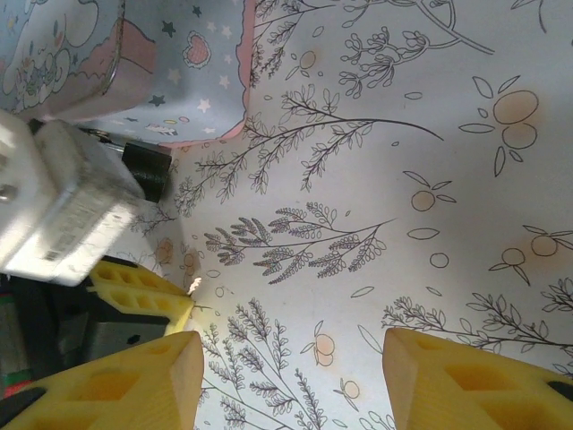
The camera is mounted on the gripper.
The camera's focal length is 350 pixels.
Q1. I'd like to know how much farther the tin at (179, 54) is than point (101, 231) from where the camera is. (in centimeters) Answer in JSON.
A1. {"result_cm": 3.3}

Q2. Check whether the padlock at (148, 170) lies at a greater depth than point (459, 380). Answer in JSON.
A2. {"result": true}

Q3. Give me the direct distance from the tin at (179, 54) to the padlock at (148, 170). (in centimeters) Answer in JSON.
A3. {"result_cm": 8.4}

Q4. For the log: distance between point (101, 231) and point (335, 313) (centimeters)? Answer in JSON.
A4. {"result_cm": 9.7}

Q5. Point (335, 313) vs point (67, 133), which is nearer the lens? Answer in JSON.
A5. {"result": "point (67, 133)"}

